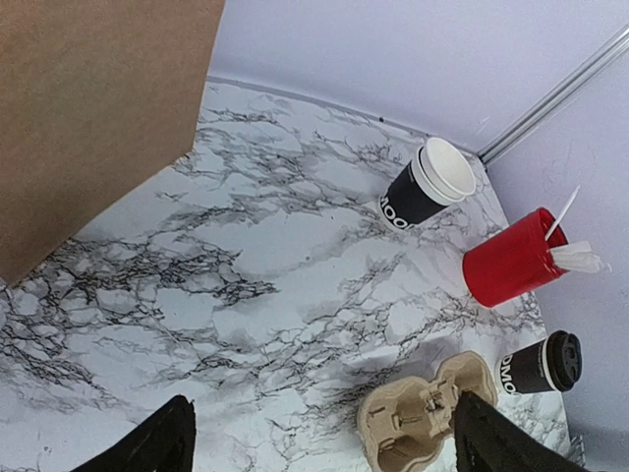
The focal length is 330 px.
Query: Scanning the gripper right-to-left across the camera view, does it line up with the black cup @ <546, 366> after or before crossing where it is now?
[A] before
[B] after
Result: A
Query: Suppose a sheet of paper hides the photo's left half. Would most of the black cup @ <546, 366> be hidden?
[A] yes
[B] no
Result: B
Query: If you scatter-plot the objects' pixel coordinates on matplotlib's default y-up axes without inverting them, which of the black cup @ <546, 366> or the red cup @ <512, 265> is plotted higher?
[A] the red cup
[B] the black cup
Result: B
